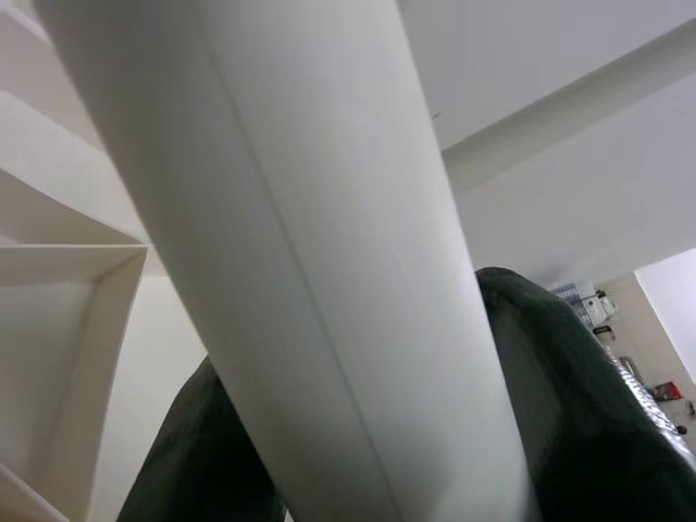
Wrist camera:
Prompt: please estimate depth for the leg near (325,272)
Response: 2.2 inches from the camera.

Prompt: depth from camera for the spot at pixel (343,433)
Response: It's about 2.2 inches away.

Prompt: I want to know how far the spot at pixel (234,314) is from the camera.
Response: 2.3 inches or so.

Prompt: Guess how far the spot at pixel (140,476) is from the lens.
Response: Maybe 2.4 inches.

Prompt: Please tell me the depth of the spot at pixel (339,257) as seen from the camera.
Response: I'd say 2.2 inches.

